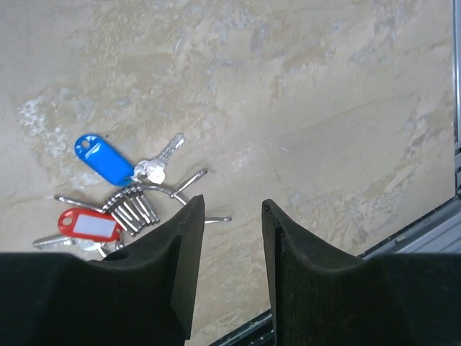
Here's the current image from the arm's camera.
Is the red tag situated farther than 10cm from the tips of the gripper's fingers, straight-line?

yes

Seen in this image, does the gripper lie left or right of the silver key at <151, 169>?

right

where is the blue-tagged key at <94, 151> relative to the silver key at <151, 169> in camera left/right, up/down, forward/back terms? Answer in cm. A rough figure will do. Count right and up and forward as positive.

(-4, 1, -2)

